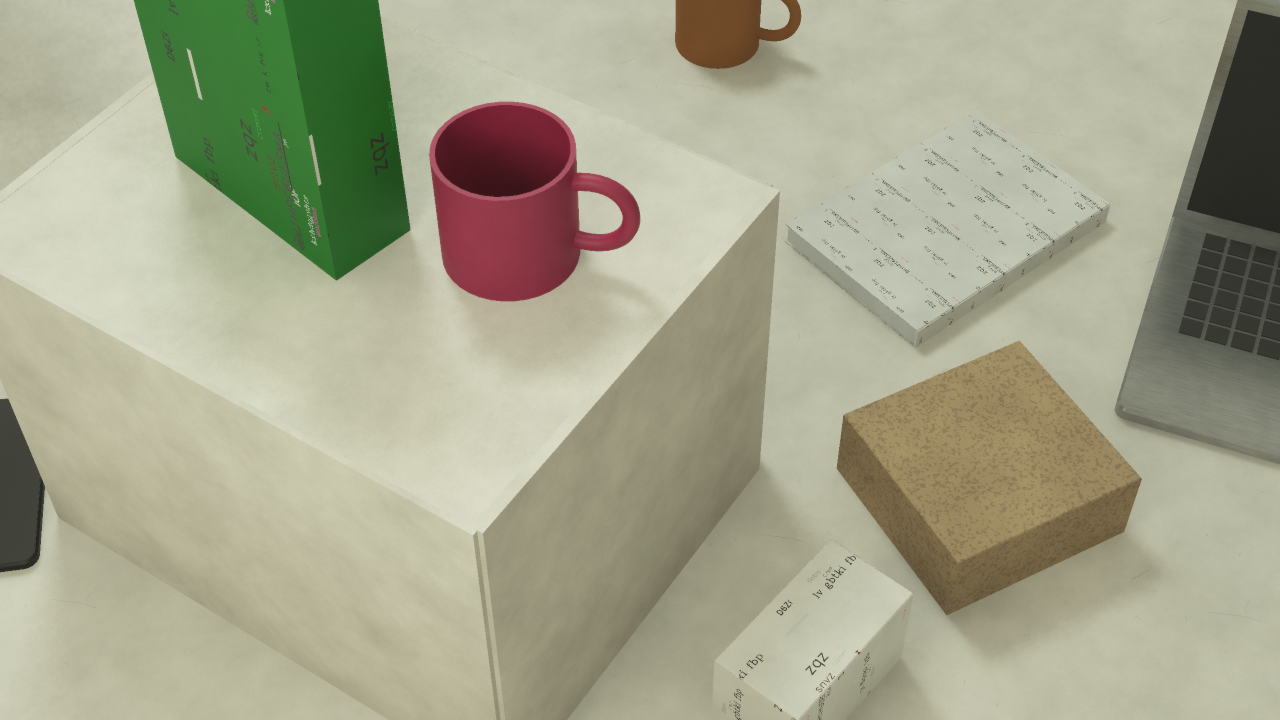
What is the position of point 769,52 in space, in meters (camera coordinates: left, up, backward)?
(-0.112, 0.267, -1.564)

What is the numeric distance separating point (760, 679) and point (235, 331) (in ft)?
1.201

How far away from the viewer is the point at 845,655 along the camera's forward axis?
1.077 m

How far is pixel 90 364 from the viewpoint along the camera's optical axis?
1.032 m

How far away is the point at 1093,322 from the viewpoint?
135.4 centimetres

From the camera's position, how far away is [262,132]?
0.972 meters

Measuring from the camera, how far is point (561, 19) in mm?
1595

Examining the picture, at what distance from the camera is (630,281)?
101.5cm

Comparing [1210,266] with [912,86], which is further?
[912,86]

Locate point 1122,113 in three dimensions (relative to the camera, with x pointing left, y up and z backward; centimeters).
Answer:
(-40.4, 20.6, -150.9)

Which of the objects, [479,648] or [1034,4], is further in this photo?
[1034,4]

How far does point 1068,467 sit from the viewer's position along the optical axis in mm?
1187

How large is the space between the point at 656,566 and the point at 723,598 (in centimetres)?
6.2

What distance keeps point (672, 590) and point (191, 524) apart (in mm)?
315

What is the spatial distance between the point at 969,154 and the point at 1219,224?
201mm

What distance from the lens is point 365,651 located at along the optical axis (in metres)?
1.081

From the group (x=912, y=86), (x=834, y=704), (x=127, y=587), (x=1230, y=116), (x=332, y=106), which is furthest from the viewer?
(x=912, y=86)
